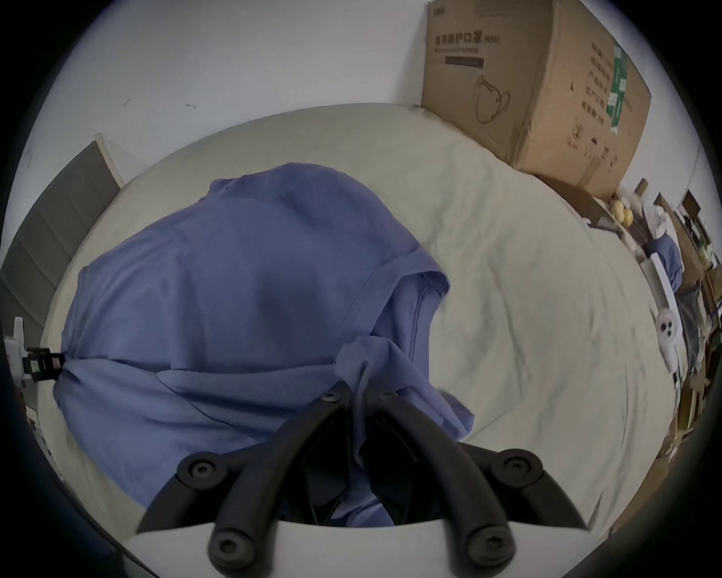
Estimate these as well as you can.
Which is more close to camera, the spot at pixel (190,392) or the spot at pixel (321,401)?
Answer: The spot at pixel (321,401).
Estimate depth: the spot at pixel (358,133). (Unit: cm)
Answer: 35.5 cm.
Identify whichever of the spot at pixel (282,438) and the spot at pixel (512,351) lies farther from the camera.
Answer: The spot at pixel (512,351).
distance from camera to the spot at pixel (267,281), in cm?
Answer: 18.3 cm.
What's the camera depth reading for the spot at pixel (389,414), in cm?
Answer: 7.1 cm.
